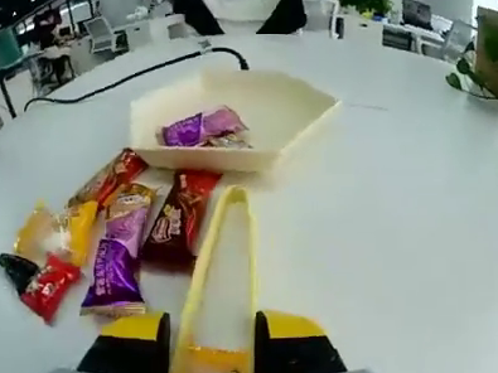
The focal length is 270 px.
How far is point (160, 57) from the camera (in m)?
0.637
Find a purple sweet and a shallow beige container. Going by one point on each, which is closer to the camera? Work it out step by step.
Purple sweet: at (192, 131), depth ≈ 23.2 cm
Shallow beige container: at (281, 107), depth ≈ 27.2 cm
Depths: 23.2 < 27.2
Answer: purple sweet
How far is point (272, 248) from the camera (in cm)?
15.4
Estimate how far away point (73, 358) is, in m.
0.111
